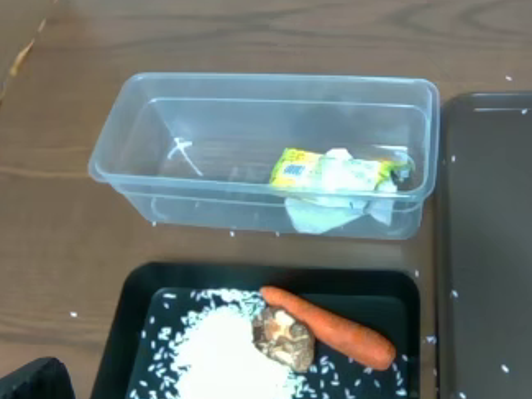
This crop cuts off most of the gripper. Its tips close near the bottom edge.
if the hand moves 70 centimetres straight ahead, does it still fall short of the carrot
No
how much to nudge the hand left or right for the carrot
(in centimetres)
right by 1.1
